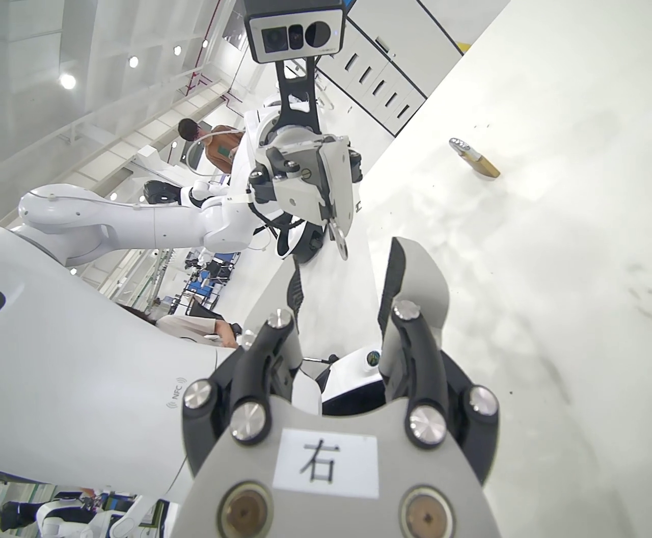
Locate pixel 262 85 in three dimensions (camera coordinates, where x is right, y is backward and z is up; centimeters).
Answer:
(-163.7, -564.6, 411.5)

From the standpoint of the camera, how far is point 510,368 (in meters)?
0.189

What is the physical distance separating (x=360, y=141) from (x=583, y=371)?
2992mm

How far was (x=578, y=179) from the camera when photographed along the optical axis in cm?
19.7

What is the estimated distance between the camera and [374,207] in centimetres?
50.1

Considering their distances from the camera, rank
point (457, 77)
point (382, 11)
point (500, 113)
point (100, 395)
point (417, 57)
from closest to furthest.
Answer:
point (100, 395), point (500, 113), point (457, 77), point (382, 11), point (417, 57)

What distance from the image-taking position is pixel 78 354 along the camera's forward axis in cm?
25.9

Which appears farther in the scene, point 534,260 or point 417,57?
point 417,57

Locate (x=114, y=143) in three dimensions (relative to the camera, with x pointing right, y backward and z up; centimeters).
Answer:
(-396.3, -409.6, 206.5)

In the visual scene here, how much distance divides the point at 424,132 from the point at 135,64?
5.579 meters

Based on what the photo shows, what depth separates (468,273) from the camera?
0.841ft

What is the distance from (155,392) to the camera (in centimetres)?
30.1

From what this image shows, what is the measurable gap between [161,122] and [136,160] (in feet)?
3.391

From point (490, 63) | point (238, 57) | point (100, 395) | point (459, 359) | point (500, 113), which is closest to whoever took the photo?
point (459, 359)

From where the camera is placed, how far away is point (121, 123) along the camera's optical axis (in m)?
4.089

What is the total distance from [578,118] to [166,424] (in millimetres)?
576

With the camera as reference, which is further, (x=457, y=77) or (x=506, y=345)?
(x=457, y=77)

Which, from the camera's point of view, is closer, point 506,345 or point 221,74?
point 506,345

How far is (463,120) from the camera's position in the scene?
0.364m

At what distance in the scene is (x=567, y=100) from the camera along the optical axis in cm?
22.9

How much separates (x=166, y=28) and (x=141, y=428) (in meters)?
6.111

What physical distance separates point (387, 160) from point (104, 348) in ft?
1.911

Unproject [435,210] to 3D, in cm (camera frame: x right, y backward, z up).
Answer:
(14.7, -33.9, 6.6)
